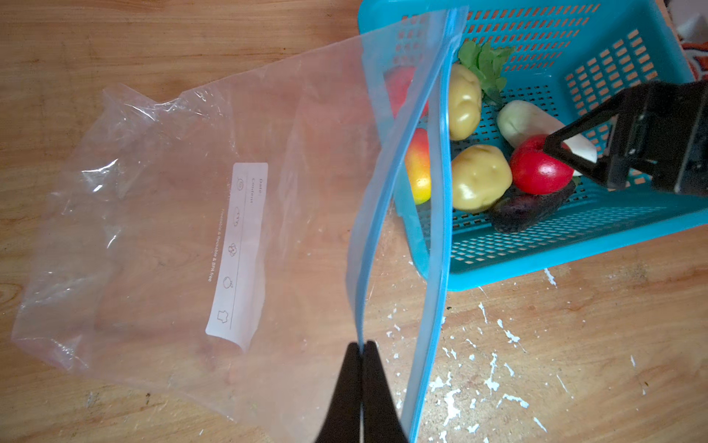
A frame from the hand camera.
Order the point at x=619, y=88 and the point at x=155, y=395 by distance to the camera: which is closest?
the point at x=155, y=395
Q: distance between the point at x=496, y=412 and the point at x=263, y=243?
about 0.316 m
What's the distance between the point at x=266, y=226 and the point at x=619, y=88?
about 0.466 m
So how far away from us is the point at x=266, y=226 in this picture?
about 0.284 m
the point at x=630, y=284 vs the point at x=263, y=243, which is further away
the point at x=630, y=284
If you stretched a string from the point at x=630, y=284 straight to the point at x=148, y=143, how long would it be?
about 0.628 m
